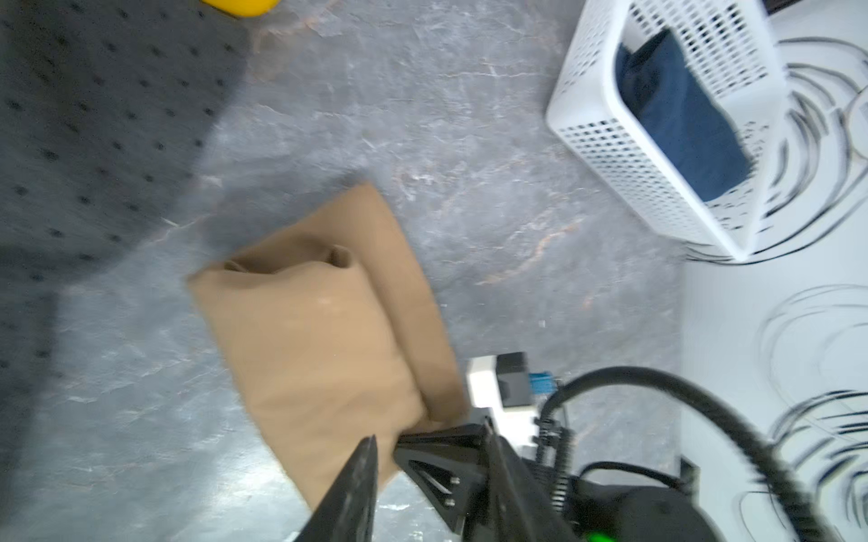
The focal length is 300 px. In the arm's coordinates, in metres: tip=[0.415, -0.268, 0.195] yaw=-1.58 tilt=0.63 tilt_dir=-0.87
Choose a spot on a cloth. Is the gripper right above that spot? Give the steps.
Cloth: at (318, 306)
Going straight down, the gripper lands at: (336, 333)
Gap right in the picture ~ -0.012 m
Gap up in the picture ~ 0.021 m
Picture right, in the arm's axes = (cos(yaw), sin(yaw)) = (cos(-1.58), sin(-1.58)) = (-0.009, -1.000)
Picture up, in the arm's axes = (-sin(yaw), cos(yaw)) = (1.000, -0.009)
Move = gap right * picture right + gap up * picture up = -0.012 * (-0.009, -1.000) + 0.021 * (1.000, -0.009) = (0.021, 0.012) m
Goal = tip + move = (0.415, -0.268) + (0.021, 0.012) = (0.436, -0.256) m
Distance to move = sqrt(0.021**2 + 0.012**2) = 0.024 m
Lined up (within 0.02 m)? 0.024 >= 0.02, so no
